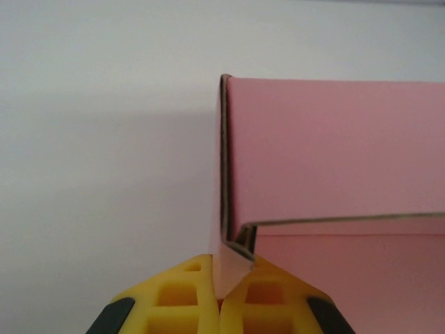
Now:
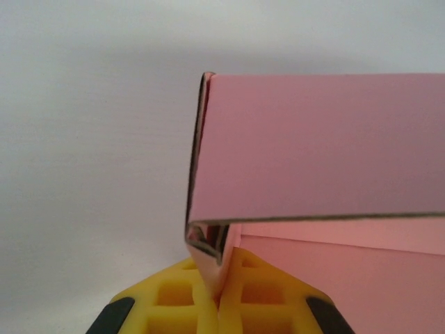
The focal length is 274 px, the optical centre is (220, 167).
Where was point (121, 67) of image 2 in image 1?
[81, 243]
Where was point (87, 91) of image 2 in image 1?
[49, 276]
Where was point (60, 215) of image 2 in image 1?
out of view
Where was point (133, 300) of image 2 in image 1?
on the gripper
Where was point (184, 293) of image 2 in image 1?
on the gripper
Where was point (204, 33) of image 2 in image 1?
[162, 181]
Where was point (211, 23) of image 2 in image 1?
[168, 169]
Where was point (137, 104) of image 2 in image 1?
[95, 276]
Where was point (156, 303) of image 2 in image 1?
on the gripper
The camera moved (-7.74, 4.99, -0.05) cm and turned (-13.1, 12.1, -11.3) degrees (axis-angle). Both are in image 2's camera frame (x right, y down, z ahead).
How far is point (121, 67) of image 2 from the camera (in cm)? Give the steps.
Same point in image 1: (81, 243)
Lens distortion: small
Without the rotation = (81, 243) rotated by (13.1, -12.1, 11.3) degrees = (-4, 147)
Parallax in x = -4 - 121 = -125 px
Pixels from centre = -4 - 220 = -224 px
Depth = (focal length * move right - pixels from centre * move ahead) / parallax = (274 * (-7.74) - (-224) * (-0.05)) / (-125) = (-2120.76 - 11.2) / (-125) = -2131.96 / (-125) = 17.1 cm
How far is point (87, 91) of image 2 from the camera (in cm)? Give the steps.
Same point in image 1: (49, 276)
Lens distortion: small
Without the rotation = (49, 276) rotated by (13.1, -12.1, 11.3) degrees = (-47, 176)
Parallax in x = -47 - 87 = -134 px
Pixels from centre = -47 - 220 = -267 px
Depth = (focal length * move right - pixels from centre * move ahead) / parallax = (274 * (-7.74) - (-267) * (-0.05)) / (-134) = (-2120.76 - 13.35) / (-134) = -2134.11 / (-134) = 15.9 cm
